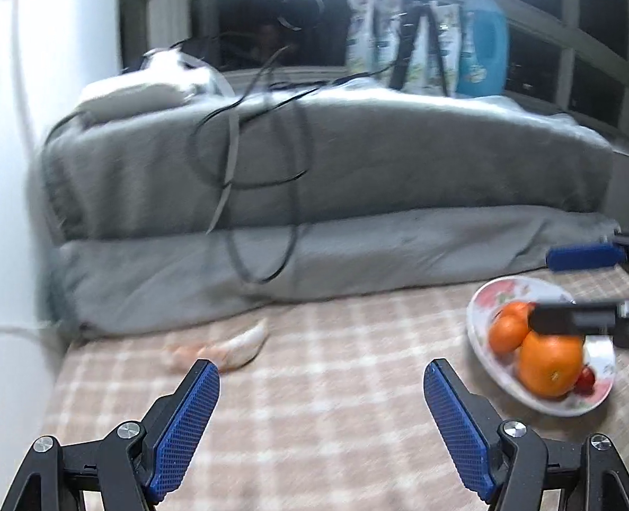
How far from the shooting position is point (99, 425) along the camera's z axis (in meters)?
0.211

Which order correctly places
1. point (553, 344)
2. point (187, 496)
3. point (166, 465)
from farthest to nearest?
point (553, 344), point (187, 496), point (166, 465)

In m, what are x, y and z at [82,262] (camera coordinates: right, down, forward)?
(-0.245, 0.003, 0.282)

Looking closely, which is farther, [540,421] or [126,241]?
[126,241]

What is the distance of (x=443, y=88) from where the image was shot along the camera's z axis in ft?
1.389

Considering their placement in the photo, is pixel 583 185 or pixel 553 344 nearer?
pixel 553 344

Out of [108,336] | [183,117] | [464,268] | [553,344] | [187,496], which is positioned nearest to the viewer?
[187,496]

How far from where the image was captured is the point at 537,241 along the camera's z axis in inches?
14.87

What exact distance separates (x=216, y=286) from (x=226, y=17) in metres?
0.959

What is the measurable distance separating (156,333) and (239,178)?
181mm

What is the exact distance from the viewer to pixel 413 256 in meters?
0.342

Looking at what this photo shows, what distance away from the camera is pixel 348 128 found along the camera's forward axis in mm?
307

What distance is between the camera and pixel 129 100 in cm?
27.7

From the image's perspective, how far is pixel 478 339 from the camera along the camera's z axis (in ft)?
0.848

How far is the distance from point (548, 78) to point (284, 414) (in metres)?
1.636

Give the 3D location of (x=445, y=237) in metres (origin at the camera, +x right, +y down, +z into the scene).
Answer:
(0.151, -0.023, 0.355)

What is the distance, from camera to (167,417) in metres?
0.077

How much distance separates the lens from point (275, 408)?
0.242 meters

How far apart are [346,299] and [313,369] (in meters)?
0.098

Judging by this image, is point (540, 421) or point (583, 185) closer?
point (540, 421)

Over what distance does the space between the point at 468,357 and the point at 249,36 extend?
41.92 inches

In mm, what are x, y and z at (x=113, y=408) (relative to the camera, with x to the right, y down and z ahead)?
(-182, 133, 228)

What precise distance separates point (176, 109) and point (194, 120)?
0.030 metres
